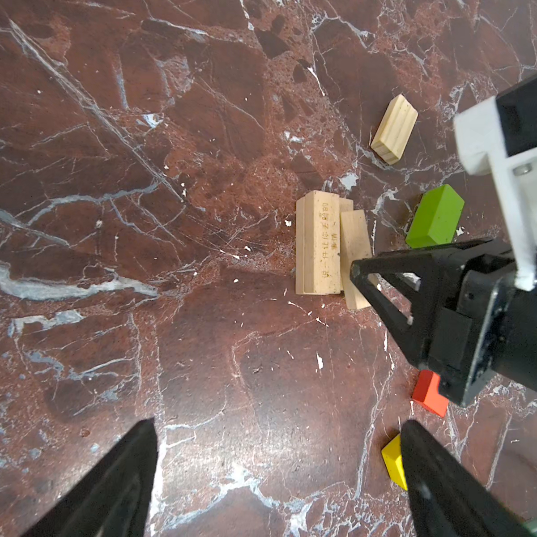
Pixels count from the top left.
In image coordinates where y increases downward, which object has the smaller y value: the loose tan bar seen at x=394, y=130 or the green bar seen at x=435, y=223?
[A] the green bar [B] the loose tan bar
[B] the loose tan bar
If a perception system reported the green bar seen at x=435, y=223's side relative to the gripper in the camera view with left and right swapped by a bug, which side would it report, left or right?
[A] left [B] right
[A] left
